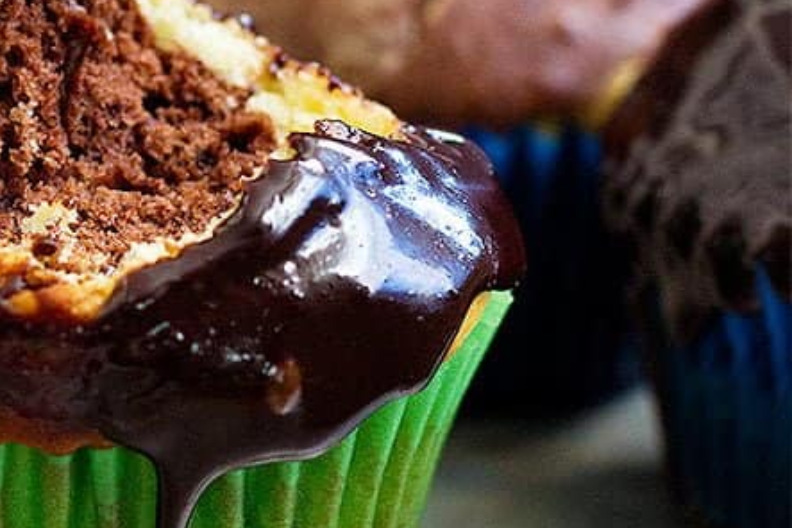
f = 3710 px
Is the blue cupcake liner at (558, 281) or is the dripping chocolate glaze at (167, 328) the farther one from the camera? the blue cupcake liner
